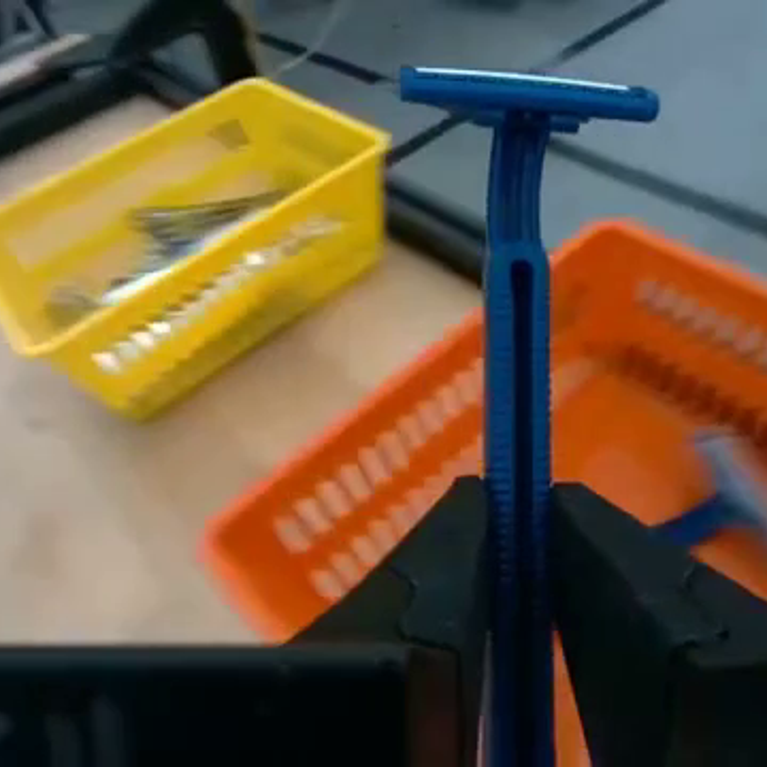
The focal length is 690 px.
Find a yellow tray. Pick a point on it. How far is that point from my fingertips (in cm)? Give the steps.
Where the fingertips would meet: at (513, 504), depth ≈ 10.9 cm
Yellow tray: at (260, 139), depth ≈ 33.7 cm
Ahead = object depth - fingertip depth = 33.7 - 10.9 = 22.8 cm
Right of the fingertips ≈ -10.2 cm
Down from the fingertips ≈ -14.0 cm
Straight-line distance = sqrt(ahead^2 + right^2 + down^2) = sqrt(22.8^2 + (-10.2)^2 + (-14.0)^2) = 28.6 cm
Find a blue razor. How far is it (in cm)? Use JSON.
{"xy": [525, 105], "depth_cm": 8.9}
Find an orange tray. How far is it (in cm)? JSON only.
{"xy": [695, 348], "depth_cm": 20.4}
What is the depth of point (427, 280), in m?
0.294
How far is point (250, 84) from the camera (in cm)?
32.2
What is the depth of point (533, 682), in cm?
9.5
